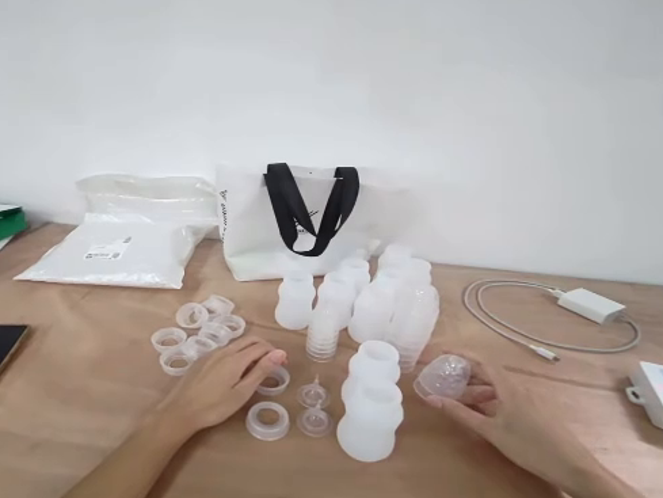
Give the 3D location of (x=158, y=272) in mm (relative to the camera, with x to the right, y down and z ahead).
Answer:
(-266, 50, 634)

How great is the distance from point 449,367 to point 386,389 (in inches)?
3.92

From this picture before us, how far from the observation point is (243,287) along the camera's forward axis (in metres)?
0.689

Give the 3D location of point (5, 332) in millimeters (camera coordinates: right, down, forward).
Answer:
(-437, 152, 520)

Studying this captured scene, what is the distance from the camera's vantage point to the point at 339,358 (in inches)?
22.64

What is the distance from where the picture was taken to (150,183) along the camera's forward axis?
0.759m

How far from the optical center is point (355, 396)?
0.423 meters

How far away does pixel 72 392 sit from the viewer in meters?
0.457

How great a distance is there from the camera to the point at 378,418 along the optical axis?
0.424m

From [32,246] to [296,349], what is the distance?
56.6 cm

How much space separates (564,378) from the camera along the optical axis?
0.606 metres

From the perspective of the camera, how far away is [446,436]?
1.668ft

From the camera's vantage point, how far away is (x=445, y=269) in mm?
821

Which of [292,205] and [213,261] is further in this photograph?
[213,261]

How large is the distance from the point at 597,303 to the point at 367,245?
336 mm

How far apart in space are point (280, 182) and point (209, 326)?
270mm

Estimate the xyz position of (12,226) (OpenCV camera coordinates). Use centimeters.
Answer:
(-65.4, -5.8, 77.6)

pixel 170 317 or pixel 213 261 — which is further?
pixel 213 261

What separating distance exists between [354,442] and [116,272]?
441 mm

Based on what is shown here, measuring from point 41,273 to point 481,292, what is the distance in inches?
28.24
